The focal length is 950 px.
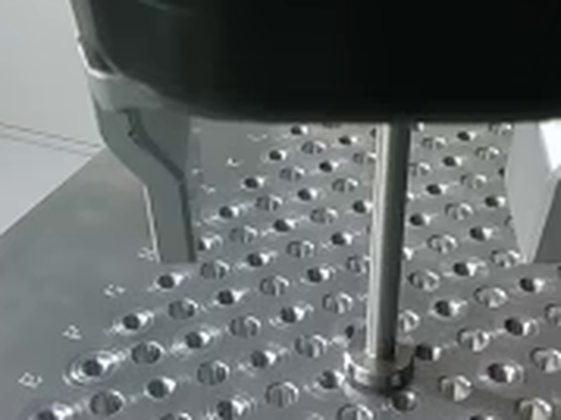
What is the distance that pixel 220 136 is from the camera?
36.1cm

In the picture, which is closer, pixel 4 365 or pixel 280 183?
pixel 4 365

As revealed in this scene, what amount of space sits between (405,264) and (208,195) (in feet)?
0.245

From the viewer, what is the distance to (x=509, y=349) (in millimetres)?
263

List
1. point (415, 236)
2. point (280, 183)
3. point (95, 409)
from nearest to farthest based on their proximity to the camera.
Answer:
point (95, 409), point (415, 236), point (280, 183)

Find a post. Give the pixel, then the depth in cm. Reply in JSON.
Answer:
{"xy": [387, 239], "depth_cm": 22.7}

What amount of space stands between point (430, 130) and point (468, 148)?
0.018 meters

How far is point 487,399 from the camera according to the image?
247 millimetres

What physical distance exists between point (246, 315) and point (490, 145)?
0.130 meters

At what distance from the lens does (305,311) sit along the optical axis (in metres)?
0.276

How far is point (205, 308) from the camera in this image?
0.910 feet

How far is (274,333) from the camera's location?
0.268 meters

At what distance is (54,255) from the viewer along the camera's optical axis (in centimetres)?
29.8

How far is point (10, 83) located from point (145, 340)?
148.0cm

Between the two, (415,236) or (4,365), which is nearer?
(4,365)

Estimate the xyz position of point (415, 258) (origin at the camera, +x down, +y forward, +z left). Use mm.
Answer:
(15, 299, -42)

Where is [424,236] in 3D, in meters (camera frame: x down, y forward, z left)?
(0.009, 0.308, -0.047)

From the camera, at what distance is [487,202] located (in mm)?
324
